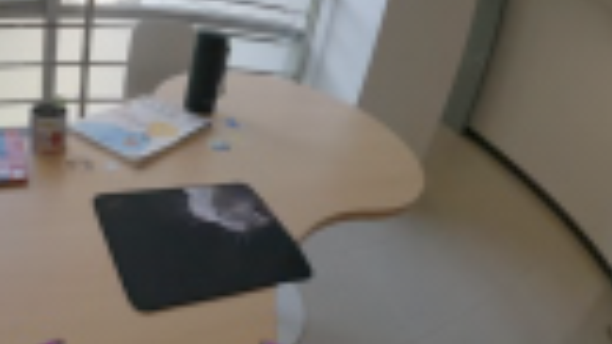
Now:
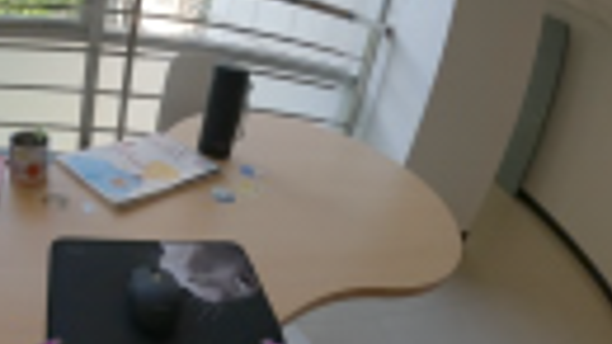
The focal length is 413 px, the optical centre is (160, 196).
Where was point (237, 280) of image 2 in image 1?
[255, 213]
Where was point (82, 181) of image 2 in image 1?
[98, 144]
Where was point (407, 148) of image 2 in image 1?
[356, 93]
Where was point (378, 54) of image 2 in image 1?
[322, 9]
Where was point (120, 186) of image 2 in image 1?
[133, 145]
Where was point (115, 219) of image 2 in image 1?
[136, 174]
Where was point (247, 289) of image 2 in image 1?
[264, 219]
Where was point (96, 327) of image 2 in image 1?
[157, 263]
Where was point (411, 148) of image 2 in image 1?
[360, 92]
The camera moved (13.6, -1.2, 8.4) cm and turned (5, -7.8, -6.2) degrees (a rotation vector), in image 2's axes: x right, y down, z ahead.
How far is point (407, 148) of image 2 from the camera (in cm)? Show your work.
Same point in image 1: (356, 93)
Lens distortion: too large to triangulate
Estimated depth ≈ 182.4 cm
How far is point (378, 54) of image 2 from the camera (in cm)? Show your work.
Same point in image 1: (322, 9)
Lens distortion: too large to triangulate
Estimated depth ≈ 200.9 cm
